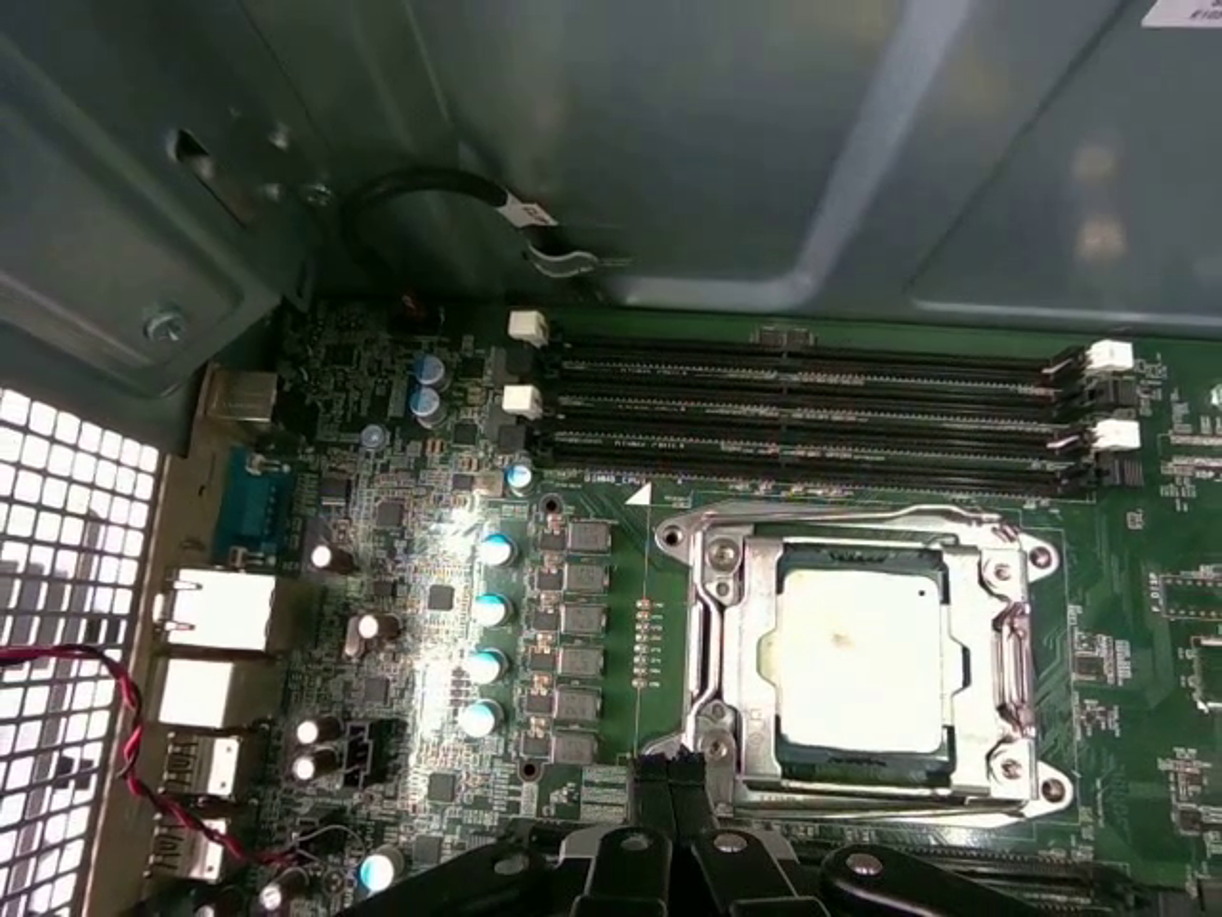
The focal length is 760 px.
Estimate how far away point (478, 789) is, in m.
0.185
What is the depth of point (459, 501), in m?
0.201
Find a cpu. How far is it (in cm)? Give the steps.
Position in the image: (863, 656)
Edge pixels: (757, 661), (942, 661)
Apparent span = 942 - 757 = 185 px
True span ≈ 4.4 cm
Distance from the camera = focal length · true span / apparent span = 760 · 4.4 / 185 = 18.1 cm
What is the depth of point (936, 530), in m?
0.192
